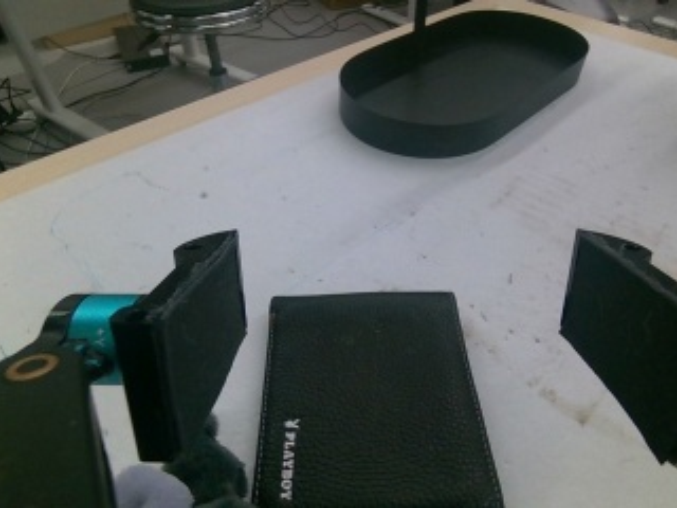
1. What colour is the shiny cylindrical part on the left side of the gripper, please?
Teal blue
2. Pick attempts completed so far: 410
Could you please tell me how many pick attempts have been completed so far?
So far, 410 pick attempts have been completed.
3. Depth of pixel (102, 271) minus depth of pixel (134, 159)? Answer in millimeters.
-88 millimeters
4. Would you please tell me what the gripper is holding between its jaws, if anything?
Nothing
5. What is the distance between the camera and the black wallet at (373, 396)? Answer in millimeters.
203 millimeters
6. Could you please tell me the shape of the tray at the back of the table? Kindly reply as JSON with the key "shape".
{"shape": "oval"}
